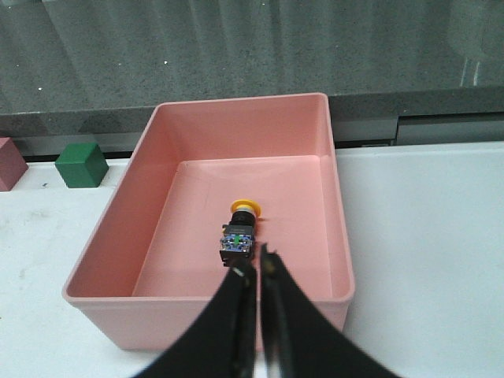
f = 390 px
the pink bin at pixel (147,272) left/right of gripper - left
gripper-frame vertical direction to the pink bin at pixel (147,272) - down
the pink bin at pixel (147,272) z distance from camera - 45.4 cm
